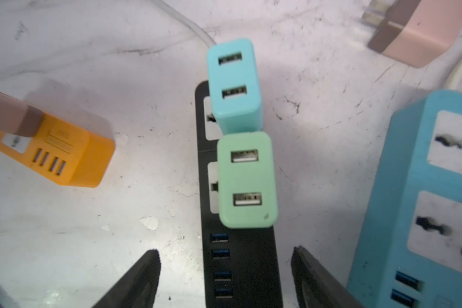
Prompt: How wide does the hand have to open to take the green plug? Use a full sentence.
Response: The real-world width of the green plug is close to 2.5 cm.

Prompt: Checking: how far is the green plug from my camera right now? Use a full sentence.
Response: The distance from the camera to the green plug is 7.9 cm.

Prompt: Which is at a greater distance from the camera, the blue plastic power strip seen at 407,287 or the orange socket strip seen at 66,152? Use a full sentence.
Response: Between the orange socket strip seen at 66,152 and the blue plastic power strip seen at 407,287, the one that lies farther from the camera is the orange socket strip.

